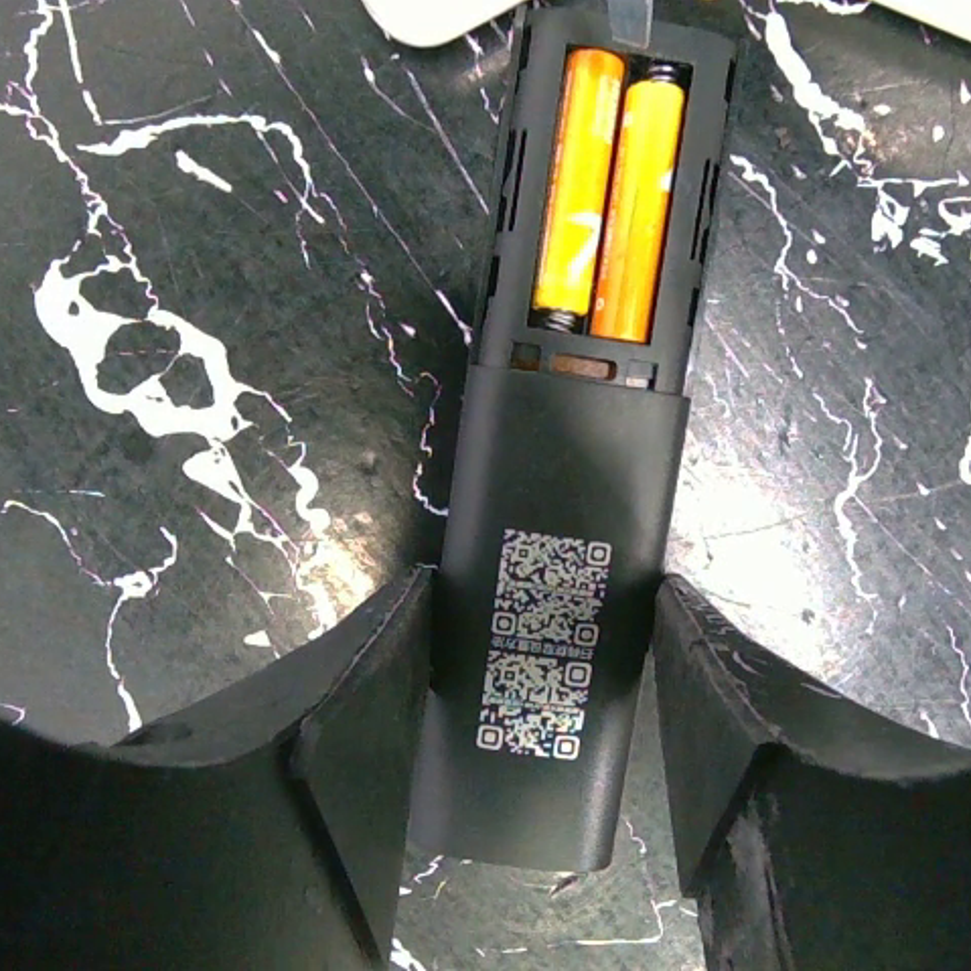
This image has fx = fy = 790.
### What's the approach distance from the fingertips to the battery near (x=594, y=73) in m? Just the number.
0.054

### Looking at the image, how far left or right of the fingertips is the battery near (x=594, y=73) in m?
right by 0.009

